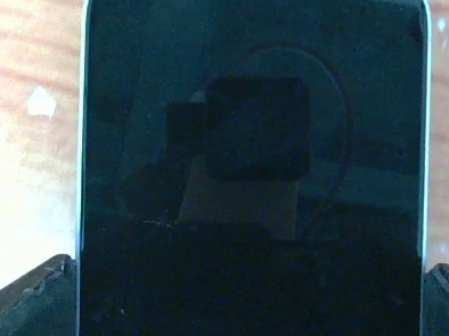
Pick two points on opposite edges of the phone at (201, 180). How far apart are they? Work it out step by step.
True span: about 7.1 cm
Opposite edges: (80, 178), (426, 185)
Apparent span = sqrt((426 - 80)^2 + (185 - 178)^2) = 346 px
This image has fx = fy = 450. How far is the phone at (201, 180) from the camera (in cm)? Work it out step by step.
Depth = focal length * true span / apparent span = 450 * 7.1 / 346 = 9.2 cm
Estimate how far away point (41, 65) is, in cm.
10.0
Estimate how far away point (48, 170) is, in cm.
10.1
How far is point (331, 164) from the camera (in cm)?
9.1
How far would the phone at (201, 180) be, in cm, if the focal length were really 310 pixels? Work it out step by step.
Depth = focal length * true span / apparent span = 310 * 7.1 / 346 = 6.4 cm
